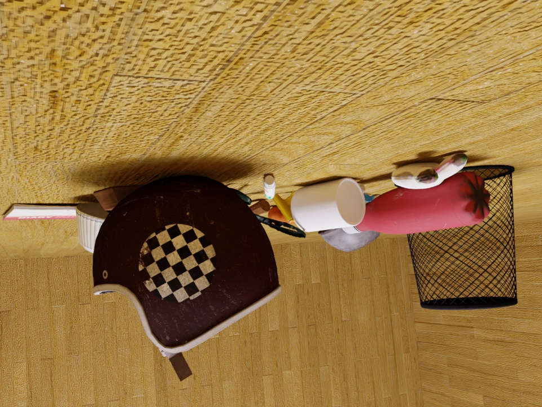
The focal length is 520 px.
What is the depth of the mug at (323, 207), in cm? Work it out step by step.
Opposite edges: (291, 211), (364, 199)
True size ≈ 11.9 cm
Apparent size = √((364 - 291)² + (211 - 199)²) = 74 px
Depth = focal length × true size / apparent size = 520 × 11.9 / 74 = 83.6 cm
